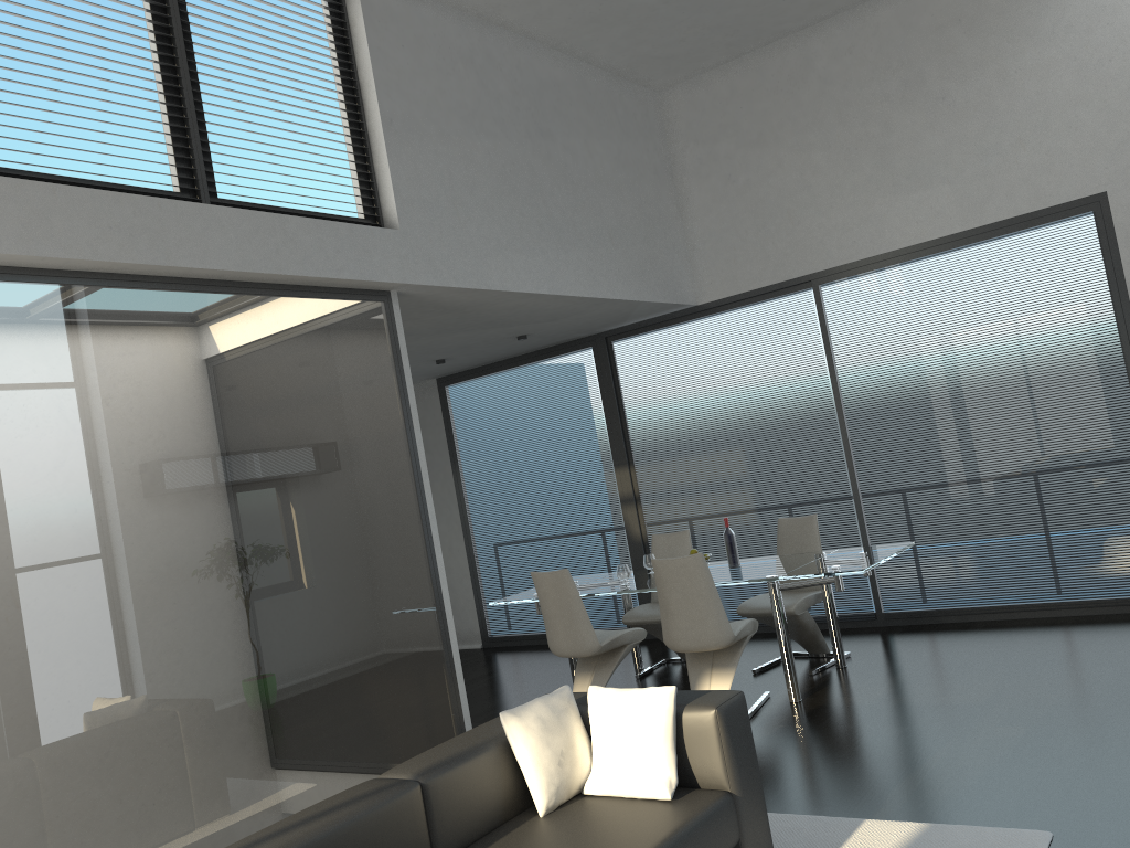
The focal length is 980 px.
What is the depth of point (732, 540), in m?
6.392
